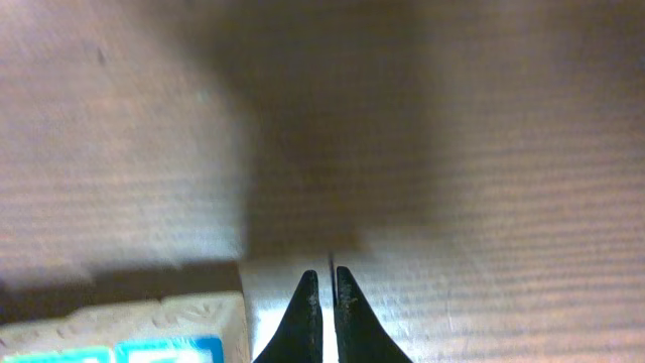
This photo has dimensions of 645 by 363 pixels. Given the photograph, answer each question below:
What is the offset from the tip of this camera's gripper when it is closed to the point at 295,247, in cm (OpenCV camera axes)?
(-0.8, -1.0, 2.5)

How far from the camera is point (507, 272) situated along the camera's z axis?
0.398 ft

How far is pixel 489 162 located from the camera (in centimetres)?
11.9

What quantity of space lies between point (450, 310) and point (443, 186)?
0.153 ft

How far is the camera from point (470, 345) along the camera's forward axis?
12.2cm

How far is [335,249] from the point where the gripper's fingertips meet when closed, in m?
0.03

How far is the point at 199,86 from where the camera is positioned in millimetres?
116

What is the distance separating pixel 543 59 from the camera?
11.8 cm

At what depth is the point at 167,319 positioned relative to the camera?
10.2 cm

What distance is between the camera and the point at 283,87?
117mm

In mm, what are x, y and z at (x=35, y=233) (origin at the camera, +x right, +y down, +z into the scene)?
(-103, 19, 118)

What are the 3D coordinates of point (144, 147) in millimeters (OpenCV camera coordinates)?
(-63, -12, 117)

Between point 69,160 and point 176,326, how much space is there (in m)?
0.07

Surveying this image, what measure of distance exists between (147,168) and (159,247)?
0.03m

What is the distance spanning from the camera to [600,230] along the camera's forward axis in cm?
12.1

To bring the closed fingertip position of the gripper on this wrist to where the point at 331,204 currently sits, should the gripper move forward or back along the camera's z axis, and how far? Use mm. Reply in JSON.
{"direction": "forward", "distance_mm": 24}

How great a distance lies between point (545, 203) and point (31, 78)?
7.55 inches

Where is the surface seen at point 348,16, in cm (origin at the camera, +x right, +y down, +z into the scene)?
(1.0, -5.8, 11.6)

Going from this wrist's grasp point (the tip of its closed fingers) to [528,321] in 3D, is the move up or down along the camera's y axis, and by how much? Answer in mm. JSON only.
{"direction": "down", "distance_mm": 18}

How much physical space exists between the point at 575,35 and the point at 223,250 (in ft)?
0.49

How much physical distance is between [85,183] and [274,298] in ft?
0.26

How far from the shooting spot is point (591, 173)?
12.0 cm
